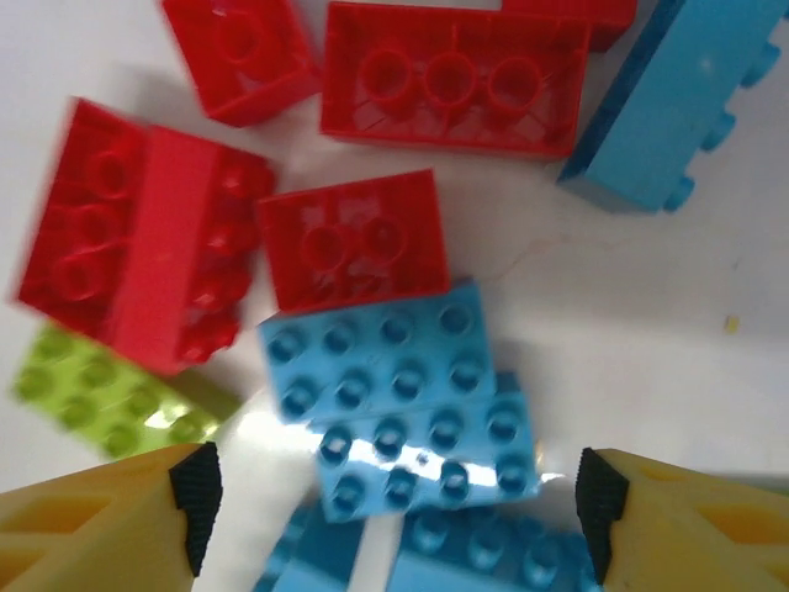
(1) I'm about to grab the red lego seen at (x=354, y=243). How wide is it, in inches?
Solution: 1.2 inches
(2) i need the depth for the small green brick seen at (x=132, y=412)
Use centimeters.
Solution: 14.7 centimeters
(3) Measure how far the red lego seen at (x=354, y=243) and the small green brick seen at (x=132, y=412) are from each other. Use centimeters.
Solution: 8.7 centimeters
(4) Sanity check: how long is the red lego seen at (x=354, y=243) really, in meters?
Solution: 0.047 meters
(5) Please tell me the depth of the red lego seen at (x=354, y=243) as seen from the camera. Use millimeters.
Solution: 129 millimeters
